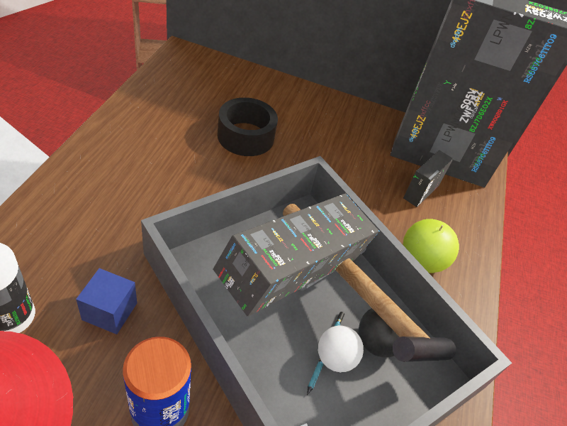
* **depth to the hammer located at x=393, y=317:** 0.630 meters
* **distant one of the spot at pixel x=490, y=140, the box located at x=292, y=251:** The spot at pixel x=490, y=140
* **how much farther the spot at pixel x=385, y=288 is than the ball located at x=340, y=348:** 0.138 meters
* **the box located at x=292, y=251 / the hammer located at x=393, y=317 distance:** 0.151 meters
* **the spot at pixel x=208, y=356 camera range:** 0.636 meters
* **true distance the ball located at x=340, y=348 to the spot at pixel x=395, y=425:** 0.116 meters
